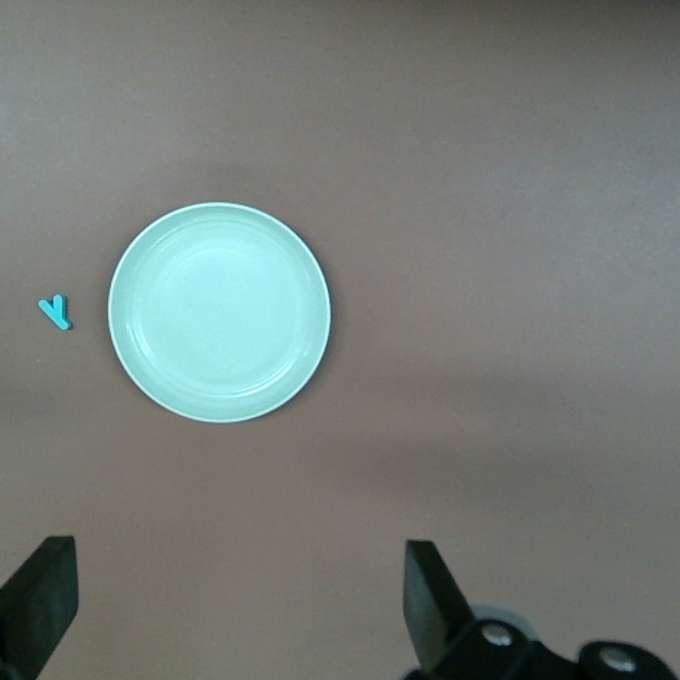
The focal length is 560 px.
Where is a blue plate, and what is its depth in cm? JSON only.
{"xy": [218, 299], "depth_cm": 51.6}
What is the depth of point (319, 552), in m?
0.573
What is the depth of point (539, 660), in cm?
10.2
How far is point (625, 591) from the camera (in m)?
0.575
